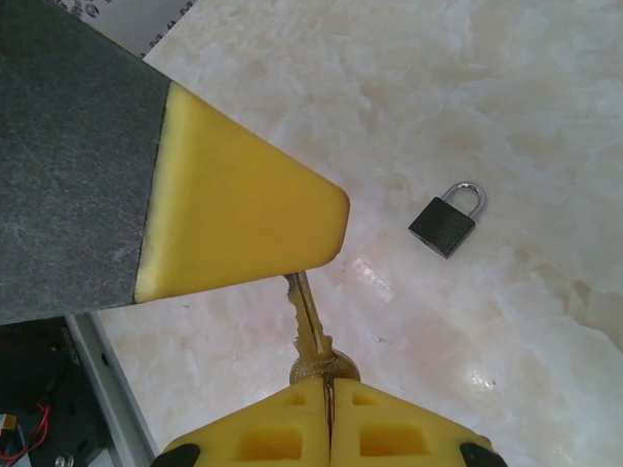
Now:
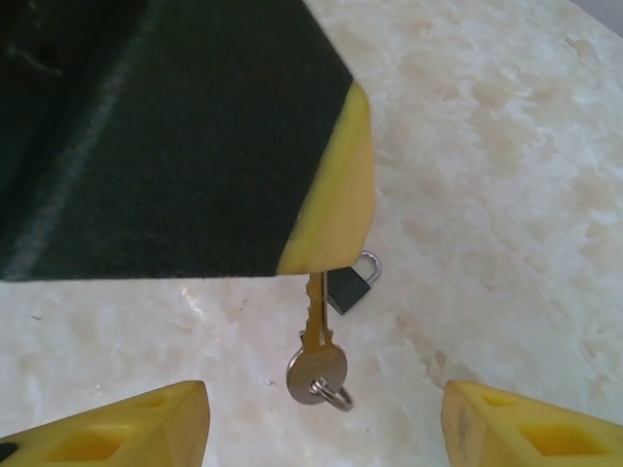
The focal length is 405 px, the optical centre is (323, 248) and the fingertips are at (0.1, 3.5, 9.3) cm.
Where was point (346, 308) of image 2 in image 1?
[448, 250]
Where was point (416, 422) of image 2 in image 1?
[556, 368]
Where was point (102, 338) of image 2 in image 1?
[232, 316]
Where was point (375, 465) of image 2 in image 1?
[508, 421]
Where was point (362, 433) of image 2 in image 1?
[488, 386]
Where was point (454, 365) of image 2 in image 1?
[603, 296]
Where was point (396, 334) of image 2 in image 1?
[517, 269]
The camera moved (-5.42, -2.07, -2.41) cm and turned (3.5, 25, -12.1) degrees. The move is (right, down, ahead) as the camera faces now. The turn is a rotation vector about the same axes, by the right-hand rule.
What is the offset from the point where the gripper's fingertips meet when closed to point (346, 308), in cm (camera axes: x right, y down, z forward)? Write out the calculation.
Match in image 1: (448, 250)
Lens distortion: small
Corrected for the turn = (448, 250) rotated by (-3.5, -25, 12.1) degrees = (263, 281)
Parallax in x = 263 − 346 = -83 px
Pixels from centre = 263 − 323 = -60 px
Depth = (focal length × move right − pixels from centre × move ahead) ÷ parallax = (405 × (-5.42) − (-60) × (-2.41)) ÷ (-83) = (-2195.1 − 144.6) ÷ (-83) = -2339.7 ÷ (-83) = 28.2 cm
Right of the camera = (x − centre x) × depth ÷ focal length = (346 − 323) × 28.2 ÷ 405 = 1.6 cm
Down from the camera = (y − centre y) × depth ÷ focal length = (308 − 248) × 28.2 ÷ 405 = 4.2 cm
From the fingertips = (right, down, depth) − fingertips = (1.6, 4.2, 28.2) − (0.1, 3.5, 9.3) = (1.5, 0.7, 18.9) cm
Between the fingers? no
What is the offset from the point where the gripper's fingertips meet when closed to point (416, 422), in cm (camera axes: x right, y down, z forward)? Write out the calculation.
Match in image 1: (556, 368)
Lens distortion: small
Corrected for the turn = (556, 368) rotated by (-3.5, -25, 12.1) degrees = (333, 404)
Parallax in x = 333 − 416 = -83 px
Pixels from centre = 333 − 323 = 10 px
Depth = (focal length × move right − pixels from centre × move ahead) ÷ parallax = (405 × (-5.42) − 10 × (-2.41)) ÷ (-83) = (-2195.1 − (-24.1)) ÷ (-83) = -2171 ÷ (-83) = 26.2 cm
Right of the camera = (x − centre x) × depth ÷ focal length = (416 − 323) × 26.2 ÷ 405 = 6.0 cm
Down from the camera = (y − centre y) × depth ÷ focal length = (422 − 248) × 26.2 ÷ 405 = 11.3 cm
From the fingertips = (right, down, depth) − fingertips = (6.0, 11.3, 26.2) − (0.1, 3.5, 9.3) = (5.9, 7.8, 16.9) cm
Between the fingers? no
